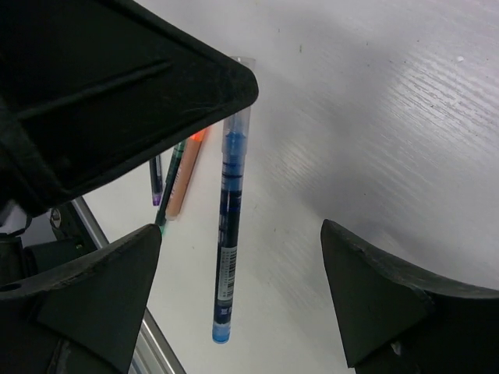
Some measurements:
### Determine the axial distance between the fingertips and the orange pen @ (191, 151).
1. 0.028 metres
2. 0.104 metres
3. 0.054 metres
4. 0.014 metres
2

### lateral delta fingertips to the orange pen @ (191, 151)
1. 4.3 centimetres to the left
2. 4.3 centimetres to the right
1

